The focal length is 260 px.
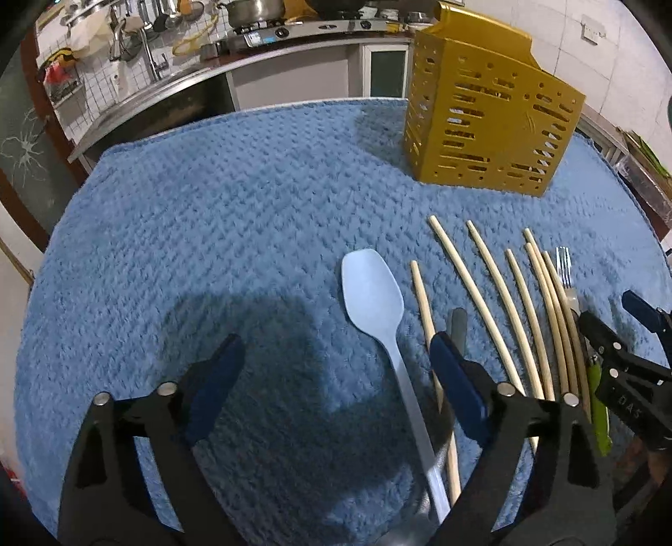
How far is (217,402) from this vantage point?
0.260ft

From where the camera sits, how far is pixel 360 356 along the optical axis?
0.446 feet

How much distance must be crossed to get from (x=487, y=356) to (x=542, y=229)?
14.5 centimetres

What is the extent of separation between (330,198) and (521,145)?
0.582ft

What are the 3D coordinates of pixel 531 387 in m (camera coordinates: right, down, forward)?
(0.121, 0.074, 0.114)

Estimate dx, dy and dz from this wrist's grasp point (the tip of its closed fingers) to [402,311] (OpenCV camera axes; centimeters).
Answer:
(3.9, -1.0, 1.4)

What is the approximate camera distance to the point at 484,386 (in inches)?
2.78

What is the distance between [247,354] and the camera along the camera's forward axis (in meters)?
0.14

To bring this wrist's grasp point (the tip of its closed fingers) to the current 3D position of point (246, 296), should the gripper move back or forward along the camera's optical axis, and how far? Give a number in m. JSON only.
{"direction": "forward", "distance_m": 0.027}

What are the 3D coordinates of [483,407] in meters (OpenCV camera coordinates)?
(0.046, 0.043, 0.062)

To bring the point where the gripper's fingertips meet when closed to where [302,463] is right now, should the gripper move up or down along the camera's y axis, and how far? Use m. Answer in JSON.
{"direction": "down", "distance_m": 0.065}

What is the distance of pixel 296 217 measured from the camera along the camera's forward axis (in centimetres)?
19.2

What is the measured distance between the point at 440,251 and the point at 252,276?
0.426ft

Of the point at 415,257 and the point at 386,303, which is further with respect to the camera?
the point at 415,257

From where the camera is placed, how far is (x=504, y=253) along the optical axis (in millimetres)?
169

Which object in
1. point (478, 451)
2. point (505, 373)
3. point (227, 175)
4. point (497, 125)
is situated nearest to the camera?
point (478, 451)

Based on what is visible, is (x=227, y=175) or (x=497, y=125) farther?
(x=227, y=175)

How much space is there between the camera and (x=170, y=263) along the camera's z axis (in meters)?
0.17

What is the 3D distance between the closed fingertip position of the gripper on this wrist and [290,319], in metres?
0.03

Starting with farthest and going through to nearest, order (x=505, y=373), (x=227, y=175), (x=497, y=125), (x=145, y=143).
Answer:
(x=145, y=143) → (x=227, y=175) → (x=497, y=125) → (x=505, y=373)

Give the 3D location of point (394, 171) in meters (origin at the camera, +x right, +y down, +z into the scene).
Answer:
(0.054, -0.088, 0.221)

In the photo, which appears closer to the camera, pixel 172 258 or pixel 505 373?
pixel 505 373

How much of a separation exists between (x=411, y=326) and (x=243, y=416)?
0.352ft

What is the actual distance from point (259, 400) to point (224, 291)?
74 mm

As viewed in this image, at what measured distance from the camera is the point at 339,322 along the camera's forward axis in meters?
0.15

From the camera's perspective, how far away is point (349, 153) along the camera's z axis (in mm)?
238

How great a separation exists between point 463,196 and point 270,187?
16.8cm
